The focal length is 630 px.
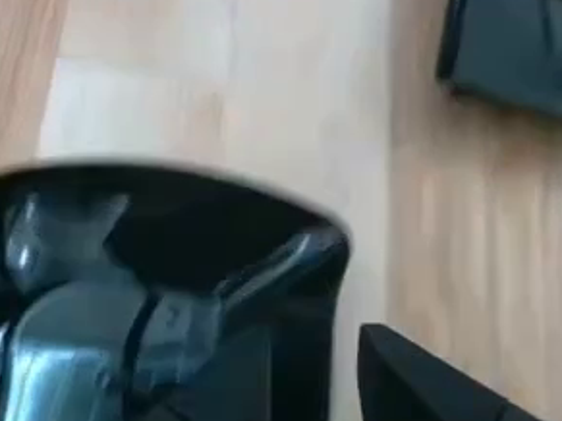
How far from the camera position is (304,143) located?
0.162m

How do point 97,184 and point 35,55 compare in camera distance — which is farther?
point 35,55

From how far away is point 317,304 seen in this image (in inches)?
4.95

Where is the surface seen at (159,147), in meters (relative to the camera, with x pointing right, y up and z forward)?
(-0.030, 0.015, 0.156)

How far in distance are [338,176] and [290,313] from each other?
48 mm

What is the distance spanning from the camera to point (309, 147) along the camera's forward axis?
16.2 centimetres

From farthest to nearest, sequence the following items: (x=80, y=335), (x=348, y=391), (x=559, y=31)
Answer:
(x=559, y=31) > (x=348, y=391) > (x=80, y=335)

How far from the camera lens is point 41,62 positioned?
0.160m

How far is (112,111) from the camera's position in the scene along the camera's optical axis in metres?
0.158

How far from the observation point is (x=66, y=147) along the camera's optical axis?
153 mm

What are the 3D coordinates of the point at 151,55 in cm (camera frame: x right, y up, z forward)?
(-3.4, 4.0, 16.5)

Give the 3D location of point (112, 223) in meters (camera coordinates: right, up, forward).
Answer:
(-0.033, -0.003, 0.124)

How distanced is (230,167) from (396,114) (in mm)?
47

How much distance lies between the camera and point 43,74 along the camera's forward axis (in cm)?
15.9

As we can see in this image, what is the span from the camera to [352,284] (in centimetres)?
15.0

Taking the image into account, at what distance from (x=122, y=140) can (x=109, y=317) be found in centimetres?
5.5

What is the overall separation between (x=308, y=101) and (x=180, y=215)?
57 mm

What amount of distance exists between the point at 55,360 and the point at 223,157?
0.067 metres

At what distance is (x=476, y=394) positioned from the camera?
77 millimetres

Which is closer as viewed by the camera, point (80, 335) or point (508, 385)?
point (80, 335)

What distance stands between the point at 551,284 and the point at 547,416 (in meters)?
0.032

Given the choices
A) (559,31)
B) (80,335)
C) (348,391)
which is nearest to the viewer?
(80,335)

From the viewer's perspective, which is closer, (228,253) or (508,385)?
(228,253)
